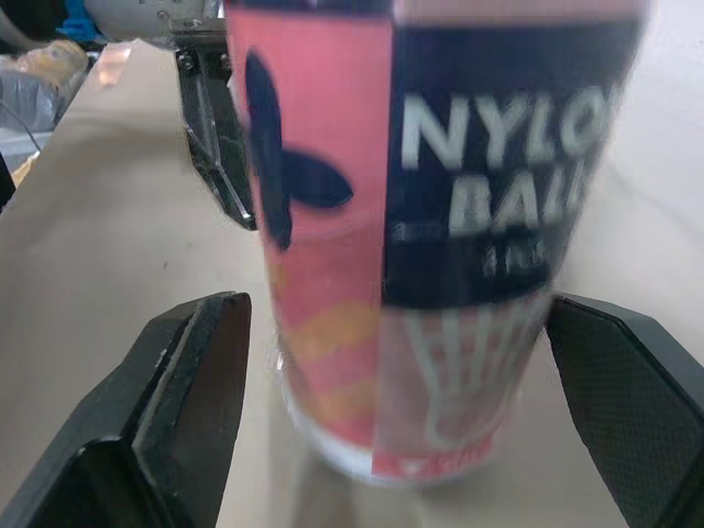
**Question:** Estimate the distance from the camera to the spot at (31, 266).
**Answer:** 16.6cm

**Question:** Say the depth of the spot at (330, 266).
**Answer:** 7.2cm

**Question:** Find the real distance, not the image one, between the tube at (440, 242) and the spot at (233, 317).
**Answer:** 4.1cm

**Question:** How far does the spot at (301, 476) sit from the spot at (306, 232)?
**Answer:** 7.1cm

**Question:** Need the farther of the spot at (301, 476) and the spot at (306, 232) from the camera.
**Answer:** the spot at (301, 476)

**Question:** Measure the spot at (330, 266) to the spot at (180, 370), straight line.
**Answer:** 2.8cm

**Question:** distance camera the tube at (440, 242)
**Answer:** 6.4cm

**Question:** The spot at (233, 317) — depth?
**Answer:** 8.0cm

